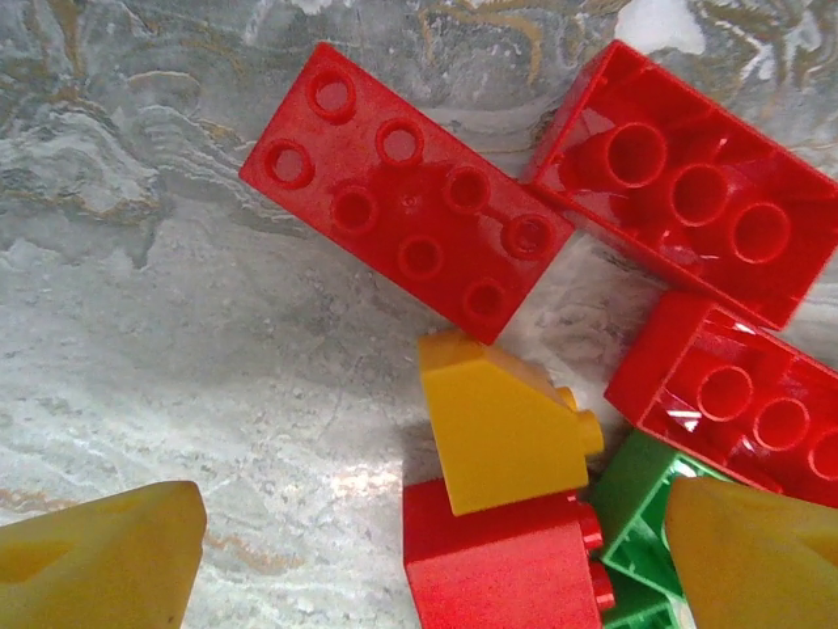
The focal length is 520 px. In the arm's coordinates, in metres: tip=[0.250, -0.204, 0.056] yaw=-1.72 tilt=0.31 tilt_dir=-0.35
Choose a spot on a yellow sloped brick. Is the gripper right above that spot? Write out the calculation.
Yellow sloped brick: pixel (504, 419)
Where the gripper would land: (421, 427)
Error right in the image ≈ 0.015 m
Error up in the image ≈ 0.012 m
Image right, in the arm's axes = (cos(yaw), sin(yaw)) = (cos(-1.72), sin(-1.72)) = (-0.149, -0.989)
Image up, in the arm's axes = (-sin(yaw), cos(yaw)) = (0.989, -0.149)
Move = error right × image right + error up × image up = 0.015 × (-0.149, -0.989) + 0.012 × (0.989, -0.149) = (0.010, -0.017) m
Target = tip + move = (0.250, -0.204) + (0.010, -0.017) = (0.260, -0.221) m
Distance to move = √(0.010² + (-0.017)²) = 0.01972 m
Lined up (within 0.02 m)? 0.01972 < 0.02, so yes
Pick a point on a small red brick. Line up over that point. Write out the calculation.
Small red brick: pixel (504, 570)
Where the gripper would land: (421, 427)
Error right in the image ≈ 0.016 m
Error up in the image ≈ -0.022 m
Image right, in the arm's axes = (cos(yaw), sin(yaw)) = (cos(-1.72), sin(-1.72)) = (-0.149, -0.989)
Image up, in the arm's axes = (-sin(yaw), cos(yaw)) = (0.989, -0.149)
Move = error right × image right + error up × image up = 0.016 × (-0.149, -0.989) + (-0.022) × (0.989, -0.149) = (-0.024, -0.013) m
Target = tip + move = (0.250, -0.204) + (-0.024, -0.013) = (0.226, -0.217) m
Distance to move = √((-0.024)² + (-0.013)²) = 0.027 m
Lined up already (within 0.02 m)? 0.027 ≥ 0.02, so no
